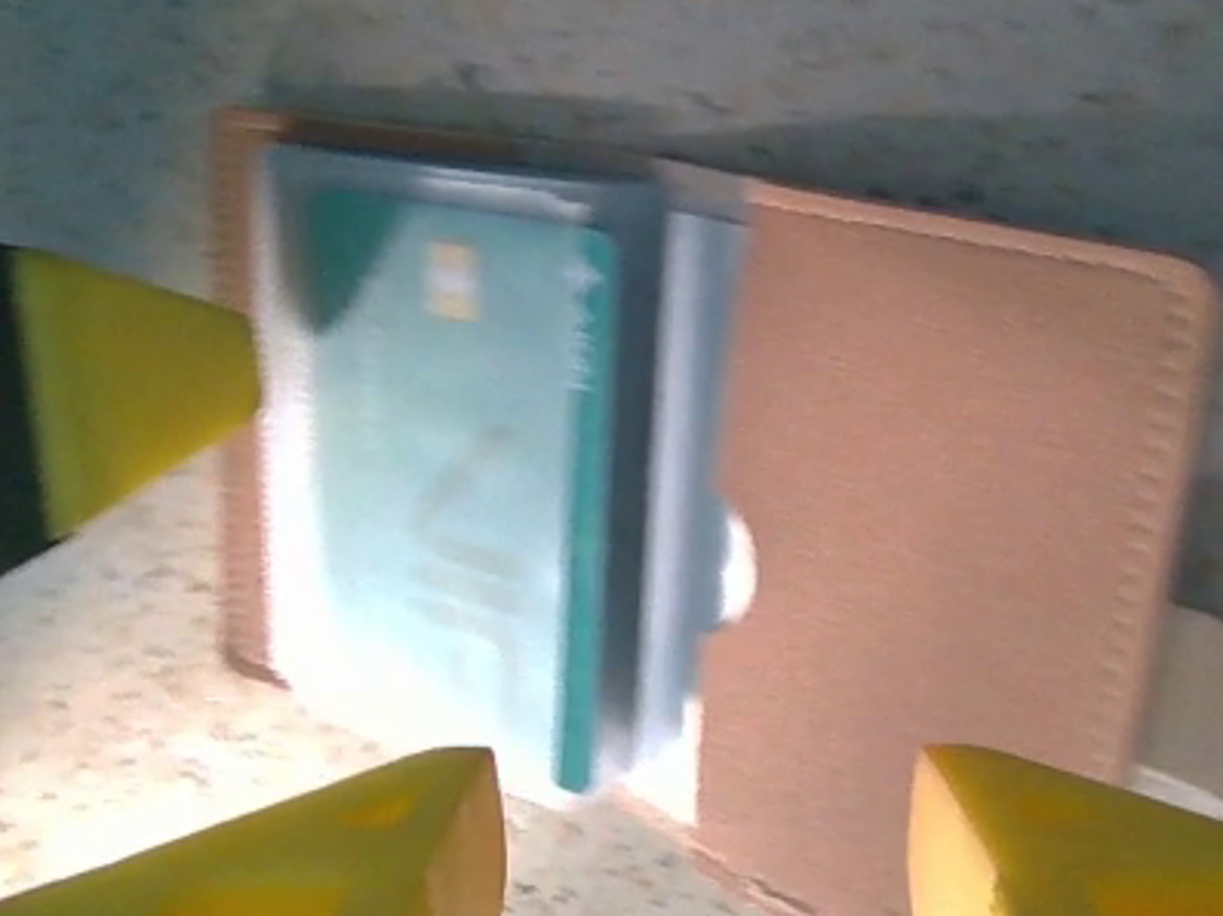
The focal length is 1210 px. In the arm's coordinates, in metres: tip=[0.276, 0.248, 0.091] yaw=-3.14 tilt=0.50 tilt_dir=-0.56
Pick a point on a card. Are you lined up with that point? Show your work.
Card: at (453, 474)
Going straight down, the gripper lands at: (916, 547)
Gap right in the image ≈ -0.070 m
Gap up in the image ≈ 0.000 m
Image right, in the arm's axes = (cos(yaw), sin(yaw)) = (cos(-3.14), sin(-3.14)) = (-1.000, -0.002)
Image up, in the arm's axes = (-sin(yaw), cos(yaw)) = (0.002, -1.000)
Move = gap right × image right + gap up × image up = -0.070 × (-1.000, -0.002) + 0.000 × (0.002, -1.000) = (0.070, 0.000) m
Target = tip + move = (0.276, 0.248) + (0.070, 0.000) = (0.346, 0.248) m
Length of the move = √(0.070² + 0.000²) = 0.070 m
Lined up (within 0.02 m)? 0.070 ≥ 0.02, so no
